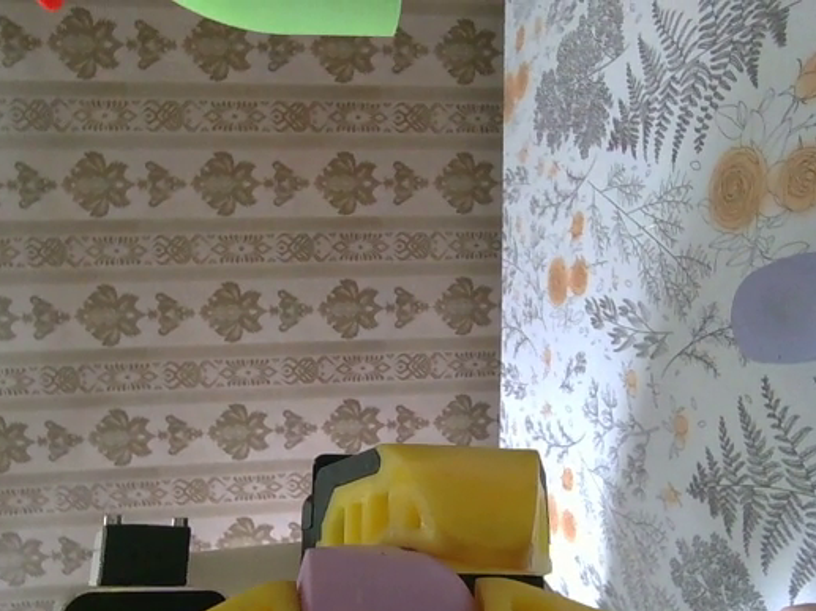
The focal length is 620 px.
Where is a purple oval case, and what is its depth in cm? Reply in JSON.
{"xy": [810, 307], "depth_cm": 22.5}
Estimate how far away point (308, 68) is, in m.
0.67
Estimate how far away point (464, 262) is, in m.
0.73
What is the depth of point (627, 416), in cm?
40.9
